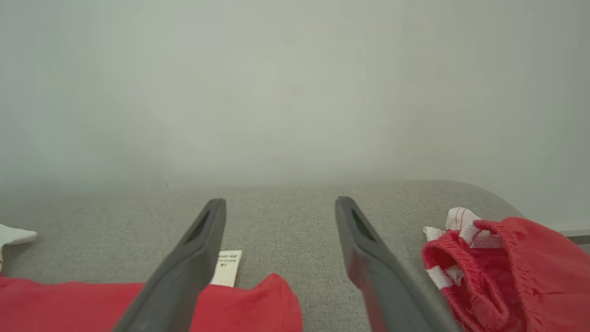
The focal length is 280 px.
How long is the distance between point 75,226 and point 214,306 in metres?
0.20

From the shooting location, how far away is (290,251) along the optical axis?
0.25m

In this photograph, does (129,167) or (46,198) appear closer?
(46,198)

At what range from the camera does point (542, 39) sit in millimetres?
411

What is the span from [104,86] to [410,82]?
469 mm

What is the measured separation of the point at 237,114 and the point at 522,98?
18.20 inches

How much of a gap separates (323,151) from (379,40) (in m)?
0.18

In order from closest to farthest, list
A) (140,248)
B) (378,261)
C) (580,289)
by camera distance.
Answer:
1. (378,261)
2. (580,289)
3. (140,248)

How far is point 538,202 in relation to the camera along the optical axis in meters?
0.56

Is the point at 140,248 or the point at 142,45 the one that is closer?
the point at 140,248

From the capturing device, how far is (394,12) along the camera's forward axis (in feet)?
1.29

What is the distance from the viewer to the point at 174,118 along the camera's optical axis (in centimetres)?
45.8

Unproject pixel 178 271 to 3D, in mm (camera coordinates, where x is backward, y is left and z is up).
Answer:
(-72, 32, -29)

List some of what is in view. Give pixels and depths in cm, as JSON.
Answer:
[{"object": "pale wall", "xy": [290, 76], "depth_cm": 43.2}]

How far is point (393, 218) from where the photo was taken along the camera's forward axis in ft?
0.97

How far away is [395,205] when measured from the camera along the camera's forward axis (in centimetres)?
31.6

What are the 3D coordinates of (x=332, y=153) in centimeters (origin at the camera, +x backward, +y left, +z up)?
(-49.9, -6.6, 2.1)

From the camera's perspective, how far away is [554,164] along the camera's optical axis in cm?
51.2
